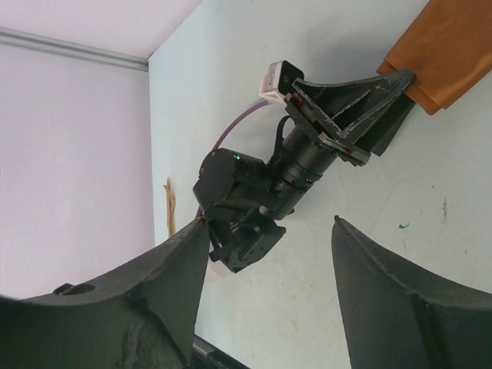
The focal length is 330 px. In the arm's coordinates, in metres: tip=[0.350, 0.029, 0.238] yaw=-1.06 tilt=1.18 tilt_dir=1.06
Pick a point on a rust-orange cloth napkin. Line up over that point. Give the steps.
Rust-orange cloth napkin: at (463, 32)
Spot straight below the gripper: (472, 206)
Gap right in the picture ≈ 0.008 m (measured in the arm's xy plane; from this camera angle, the point appears left of the landing spot)
Gap up in the picture ≈ 0.143 m
Picture right, in the arm's axes = (cos(yaw), sin(yaw)) = (cos(-1.06), sin(-1.06)) = (0.489, -0.872)
Picture up, in the arm's axes = (-sin(yaw), cos(yaw)) = (0.872, 0.489)
Move = gap right × picture right + gap up × picture up = 0.008 × (0.489, -0.872) + 0.143 × (0.872, 0.489) = (0.129, 0.063) m
Goal = tip + move = (0.350, 0.029) + (0.129, 0.063) = (0.479, 0.092) m
Distance to move = √(0.129² + 0.063²) = 0.144 m
Lined up before the move (within 0.02 m)? 0.144 ≥ 0.02, so no
